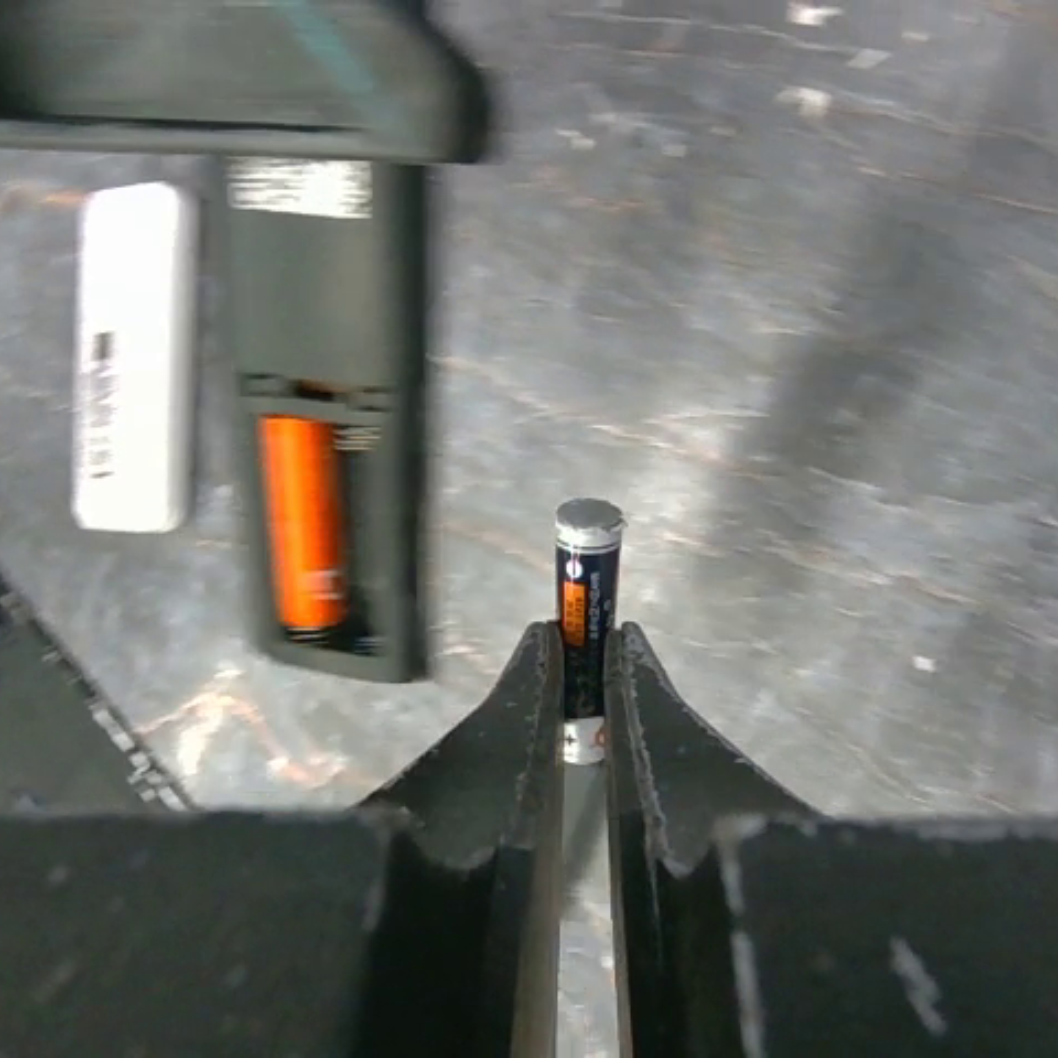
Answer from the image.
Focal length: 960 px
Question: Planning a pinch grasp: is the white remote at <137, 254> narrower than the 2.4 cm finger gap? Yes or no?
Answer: No

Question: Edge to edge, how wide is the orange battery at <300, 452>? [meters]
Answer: 0.014 m

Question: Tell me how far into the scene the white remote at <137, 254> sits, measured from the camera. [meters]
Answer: 0.354 m

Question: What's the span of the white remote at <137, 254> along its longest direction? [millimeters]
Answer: 131 mm

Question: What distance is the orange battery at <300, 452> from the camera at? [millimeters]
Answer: 165 mm

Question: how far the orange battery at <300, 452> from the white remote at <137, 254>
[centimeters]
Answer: 24.1 cm

